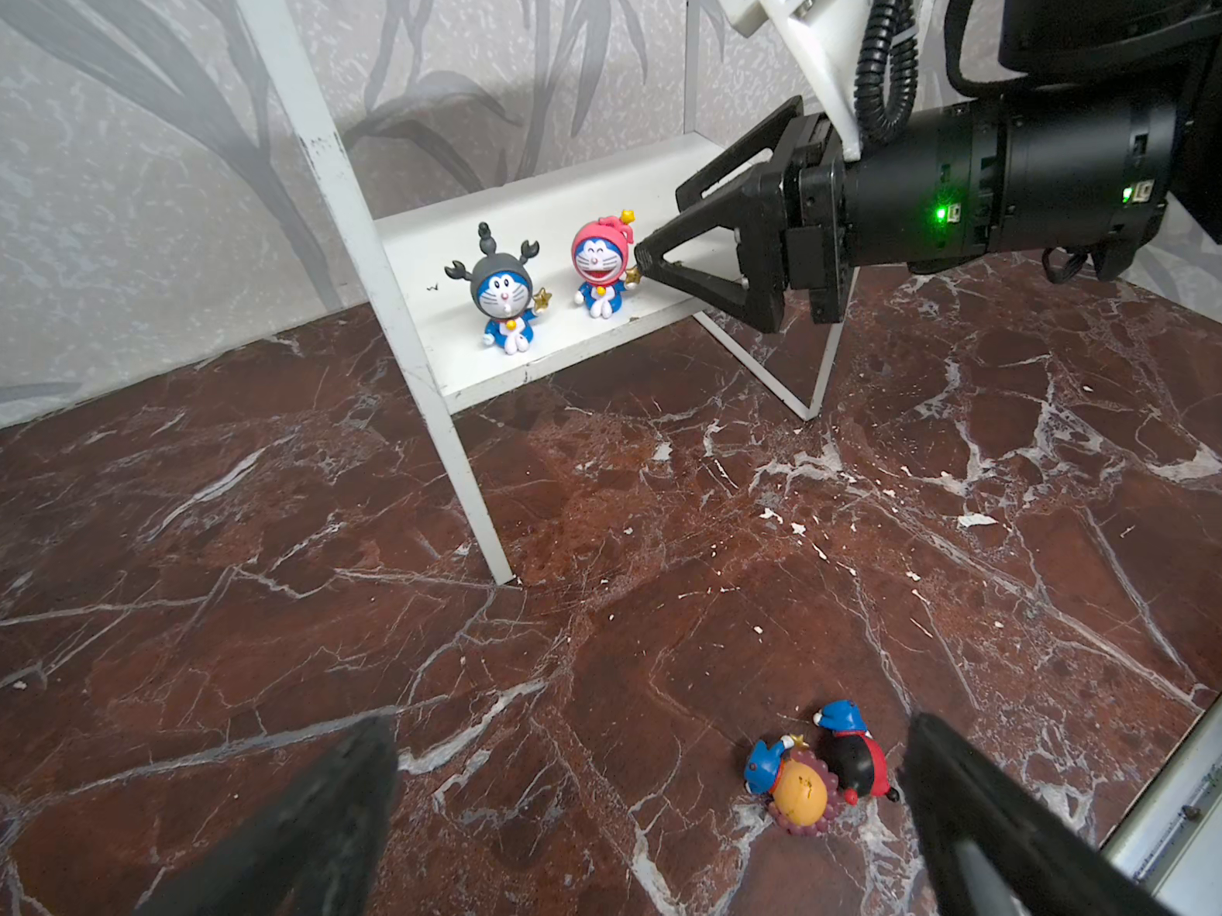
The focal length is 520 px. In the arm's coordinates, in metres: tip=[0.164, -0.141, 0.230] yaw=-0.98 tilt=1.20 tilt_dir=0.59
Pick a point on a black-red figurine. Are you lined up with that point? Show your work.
Black-red figurine: at (853, 759)
Spot straight below the gripper: (650, 883)
Offset right in the image ≈ 0.108 m
Offset up in the image ≈ 0.044 m
Image right, in the arm's axes = (cos(yaw), sin(yaw)) = (cos(-0.98), sin(-0.98)) = (0.557, -0.830)
Image up, in the arm's axes = (-sin(yaw), cos(yaw)) = (0.830, 0.557)
Move = offset right · image right + offset up · image up = 0.108 · (0.557, -0.830) + 0.044 · (0.830, 0.557) = (0.097, -0.065) m
New position = tip + move = (0.164, -0.141) + (0.097, -0.065) = (0.261, -0.206) m
Distance to move = √(0.097² + (-0.065)²) = 0.117 m
Lined up (within 0.02 m)? 0.117 ≥ 0.02, so no
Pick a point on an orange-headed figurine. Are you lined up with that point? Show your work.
Orange-headed figurine: at (796, 790)
Spot straight below the gripper: (650, 883)
Offset right in the image ≈ 0.075 m
Offset up in the image ≈ 0.031 m
Image right, in the arm's axes = (cos(yaw), sin(yaw)) = (cos(-0.98), sin(-0.98)) = (0.557, -0.830)
Image up, in the arm's axes = (-sin(yaw), cos(yaw)) = (0.830, 0.557)
Move = offset right · image right + offset up · image up = 0.075 · (0.557, -0.830) + 0.031 · (0.830, 0.557) = (0.068, -0.045) m
New position = tip + move = (0.164, -0.141) + (0.068, -0.045) = (0.232, -0.186) m
Distance to move = √(0.068² + (-0.045)²) = 0.082 m
Lined up (within 0.02 m)? 0.082 ≥ 0.02, so no
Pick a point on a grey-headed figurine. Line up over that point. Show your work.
Grey-headed figurine: at (500, 293)
Spot straight below the gripper: (650, 883)
Offset right in the image ≈ -0.066 m
Offset up in the image ≈ 0.191 m
Image right, in the arm's axes = (cos(yaw), sin(yaw)) = (cos(-0.98), sin(-0.98)) = (0.557, -0.830)
Image up, in the arm's axes = (-sin(yaw), cos(yaw)) = (0.830, 0.557)
Move = offset right · image right + offset up · image up = -0.066 · (0.557, -0.830) + 0.191 · (0.830, 0.557) = (0.122, 0.161) m
New position = tip + move = (0.164, -0.141) + (0.122, 0.161) = (0.286, 0.020) m
Distance to move = √(0.122² + 0.161²) = 0.202 m
Lined up before the move (within 0.02 m)? 0.202 ≥ 0.02, so no
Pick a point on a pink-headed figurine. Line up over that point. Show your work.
Pink-headed figurine: at (601, 259)
Spot straight below the gripper: (650, 883)
Offset right in the image ≈ -0.020 m
Offset up in the image ≈ 0.219 m
Image right, in the arm's axes = (cos(yaw), sin(yaw)) = (cos(-0.98), sin(-0.98)) = (0.557, -0.830)
Image up, in the arm's axes = (-sin(yaw), cos(yaw)) = (0.830, 0.557)
Move = offset right · image right + offset up · image up = -0.020 · (0.557, -0.830) + 0.219 · (0.830, 0.557) = (0.171, 0.139) m
New position = tip + move = (0.164, -0.141) + (0.171, 0.139) = (0.335, -0.002) m
Distance to move = √(0.171² + 0.139²) = 0.220 m
Lined up before the move (within 0.02 m)? 0.220 ≥ 0.02, so no
